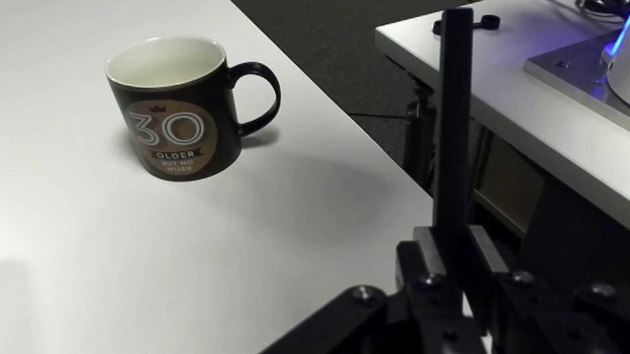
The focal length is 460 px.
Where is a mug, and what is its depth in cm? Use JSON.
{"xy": [181, 110], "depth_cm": 34.6}
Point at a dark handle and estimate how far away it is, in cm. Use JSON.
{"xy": [250, 67], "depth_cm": 37.2}
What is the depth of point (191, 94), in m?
0.342
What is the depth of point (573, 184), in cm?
39.2
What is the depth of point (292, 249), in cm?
33.8
